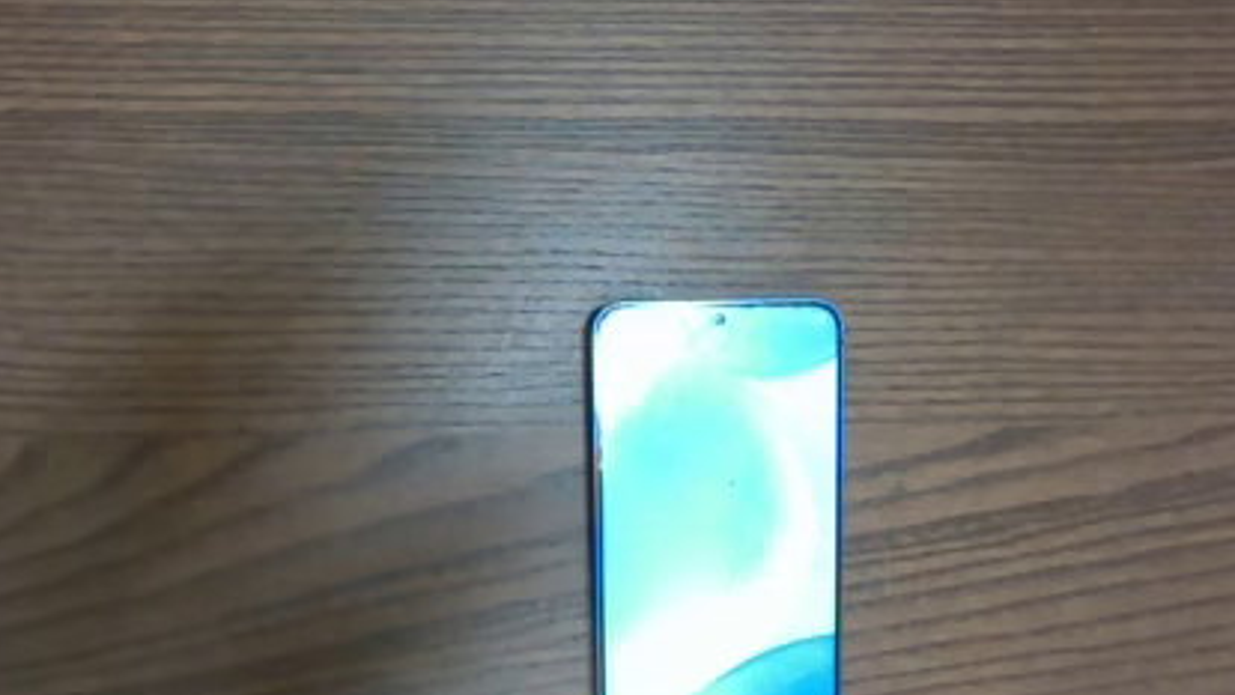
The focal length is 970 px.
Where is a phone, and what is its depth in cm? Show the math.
Pixel: (714, 371)
Edges: (595, 563), (839, 563)
Size in the image = 839 - 595 = 244 px
Actual size ≈ 7.5 cm
Distance from the camera = focal length * actual size / size in the image = 970 * 7.5 / 244 = 29.8 cm
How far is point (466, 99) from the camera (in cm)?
27.8
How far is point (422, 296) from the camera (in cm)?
28.1
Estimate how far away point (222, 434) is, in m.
0.278
